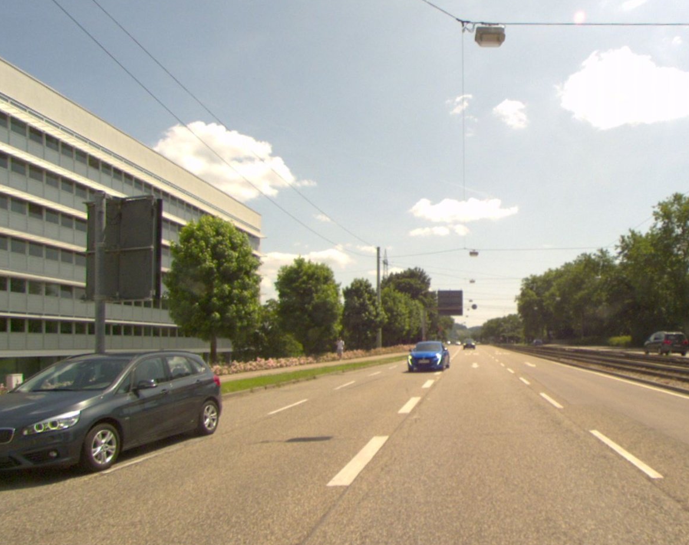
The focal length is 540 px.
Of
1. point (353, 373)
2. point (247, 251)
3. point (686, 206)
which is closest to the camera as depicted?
point (353, 373)

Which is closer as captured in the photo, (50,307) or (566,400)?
(566,400)

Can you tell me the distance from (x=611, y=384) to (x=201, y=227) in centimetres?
2188

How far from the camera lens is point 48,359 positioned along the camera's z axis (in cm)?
5673

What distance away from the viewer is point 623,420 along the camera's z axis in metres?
9.08

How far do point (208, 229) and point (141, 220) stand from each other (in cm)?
1395

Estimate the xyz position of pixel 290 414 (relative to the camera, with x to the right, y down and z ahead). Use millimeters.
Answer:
(-1162, 3498, 13377)

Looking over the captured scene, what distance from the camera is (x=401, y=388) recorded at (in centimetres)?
1819

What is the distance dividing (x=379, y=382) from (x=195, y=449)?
12.1 meters

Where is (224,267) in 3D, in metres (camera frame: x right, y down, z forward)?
(-5.57, -0.07, 29.26)

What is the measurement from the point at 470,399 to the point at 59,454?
31.3 ft

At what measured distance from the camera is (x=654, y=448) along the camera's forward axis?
6779 millimetres

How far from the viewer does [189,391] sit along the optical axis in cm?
973

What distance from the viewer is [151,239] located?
53.5ft

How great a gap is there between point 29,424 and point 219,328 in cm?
2140

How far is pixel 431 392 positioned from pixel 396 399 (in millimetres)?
1843

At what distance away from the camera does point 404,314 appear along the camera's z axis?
63697mm

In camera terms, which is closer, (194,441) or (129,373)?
(129,373)

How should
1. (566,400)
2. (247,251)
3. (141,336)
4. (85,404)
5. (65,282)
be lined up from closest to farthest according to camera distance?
(85,404) → (566,400) → (247,251) → (65,282) → (141,336)

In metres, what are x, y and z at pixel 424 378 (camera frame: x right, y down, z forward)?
(3.42, 4.36, 21.52)

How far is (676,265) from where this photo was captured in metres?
52.1

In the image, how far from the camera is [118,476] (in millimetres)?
7901
